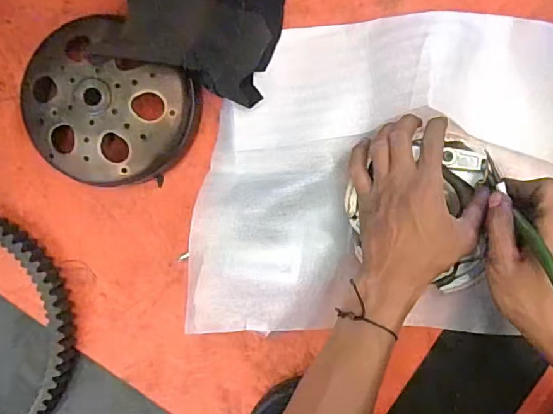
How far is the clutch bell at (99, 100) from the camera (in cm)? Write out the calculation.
Edge pixels: (19, 102), (201, 102)
True size ≈ 16.8 cm
Apparent size = 201 - 19 = 182 px
Focal length ≈ 480 px
Distance = focal length · true size / apparent size = 480 · 16.8 / 182 = 44.3 cm
